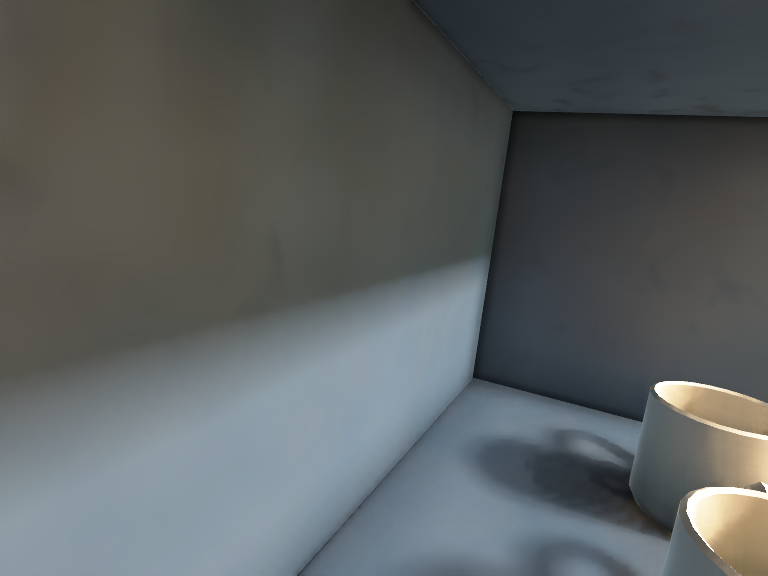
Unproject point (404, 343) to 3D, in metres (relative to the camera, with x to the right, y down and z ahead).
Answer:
(0.012, 0.031, 0.266)

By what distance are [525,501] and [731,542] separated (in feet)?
0.339

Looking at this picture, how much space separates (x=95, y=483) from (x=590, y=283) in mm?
374

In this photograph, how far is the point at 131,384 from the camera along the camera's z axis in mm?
109

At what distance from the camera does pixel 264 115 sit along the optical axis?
133 millimetres

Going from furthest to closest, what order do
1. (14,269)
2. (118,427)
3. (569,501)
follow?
1. (569,501)
2. (118,427)
3. (14,269)

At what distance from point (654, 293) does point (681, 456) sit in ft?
0.539

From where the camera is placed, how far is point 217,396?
5.36 inches

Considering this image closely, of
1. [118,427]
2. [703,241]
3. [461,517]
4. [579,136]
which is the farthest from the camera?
[579,136]

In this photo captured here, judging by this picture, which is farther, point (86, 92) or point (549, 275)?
point (549, 275)

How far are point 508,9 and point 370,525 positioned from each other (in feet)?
0.796

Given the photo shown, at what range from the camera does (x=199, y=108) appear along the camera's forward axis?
0.113 m

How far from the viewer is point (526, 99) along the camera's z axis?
35.3cm

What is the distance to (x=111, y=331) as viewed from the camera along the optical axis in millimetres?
102

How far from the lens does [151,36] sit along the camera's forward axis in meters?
0.099

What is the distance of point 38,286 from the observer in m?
0.088

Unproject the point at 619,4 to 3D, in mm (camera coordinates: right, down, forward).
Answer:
(90, -109, 181)

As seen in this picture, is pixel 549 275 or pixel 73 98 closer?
pixel 73 98

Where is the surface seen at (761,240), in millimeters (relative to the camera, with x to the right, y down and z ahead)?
(271, -34, 339)

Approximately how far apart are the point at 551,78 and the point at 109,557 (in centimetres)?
31.2

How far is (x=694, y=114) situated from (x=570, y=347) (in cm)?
19.9

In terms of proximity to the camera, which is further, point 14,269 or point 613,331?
point 613,331

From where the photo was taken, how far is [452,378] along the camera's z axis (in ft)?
1.240
